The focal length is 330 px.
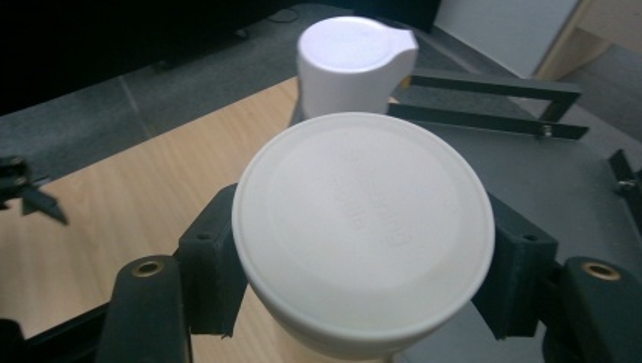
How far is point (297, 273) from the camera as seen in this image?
0.066 meters

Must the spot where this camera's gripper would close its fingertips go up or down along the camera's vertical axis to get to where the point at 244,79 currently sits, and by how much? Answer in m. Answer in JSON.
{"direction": "up", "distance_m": 0.506}

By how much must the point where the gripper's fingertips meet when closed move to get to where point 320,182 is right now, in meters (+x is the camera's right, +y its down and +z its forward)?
(-0.009, -0.007, -0.033)

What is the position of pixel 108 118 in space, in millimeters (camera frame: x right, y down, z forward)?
(-939, -281, 1449)

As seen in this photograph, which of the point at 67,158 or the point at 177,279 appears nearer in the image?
the point at 177,279

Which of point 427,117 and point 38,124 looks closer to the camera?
point 427,117

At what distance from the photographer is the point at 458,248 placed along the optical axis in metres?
0.070

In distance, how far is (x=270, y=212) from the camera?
75 mm

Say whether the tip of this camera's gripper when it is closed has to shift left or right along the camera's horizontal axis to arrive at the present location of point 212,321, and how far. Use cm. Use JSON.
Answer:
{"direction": "left", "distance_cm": 3.2}

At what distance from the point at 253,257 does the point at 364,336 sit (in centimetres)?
2.6

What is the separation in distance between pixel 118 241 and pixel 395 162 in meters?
0.445

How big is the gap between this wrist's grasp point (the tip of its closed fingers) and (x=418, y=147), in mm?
35

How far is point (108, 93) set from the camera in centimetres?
155.1

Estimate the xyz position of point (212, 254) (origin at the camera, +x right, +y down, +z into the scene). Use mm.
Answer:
(-22, 15, 68)

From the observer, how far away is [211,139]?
52.3 cm

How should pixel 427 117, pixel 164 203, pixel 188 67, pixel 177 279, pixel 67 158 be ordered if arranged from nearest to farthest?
pixel 177 279, pixel 427 117, pixel 164 203, pixel 67 158, pixel 188 67

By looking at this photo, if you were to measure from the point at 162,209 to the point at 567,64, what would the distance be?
1.865 meters

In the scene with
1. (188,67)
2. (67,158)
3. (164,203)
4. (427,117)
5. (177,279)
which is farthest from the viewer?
(188,67)

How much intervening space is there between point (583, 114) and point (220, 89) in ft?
5.554

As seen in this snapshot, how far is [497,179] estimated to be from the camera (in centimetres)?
31.1

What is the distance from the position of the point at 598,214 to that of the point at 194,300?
1.137ft

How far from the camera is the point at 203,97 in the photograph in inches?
59.91

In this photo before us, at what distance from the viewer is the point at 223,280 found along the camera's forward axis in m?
0.071

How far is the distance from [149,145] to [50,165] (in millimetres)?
1119

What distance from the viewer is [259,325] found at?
35.8 cm

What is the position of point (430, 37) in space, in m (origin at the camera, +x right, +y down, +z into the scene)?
(0.626, -0.825, 1.864)
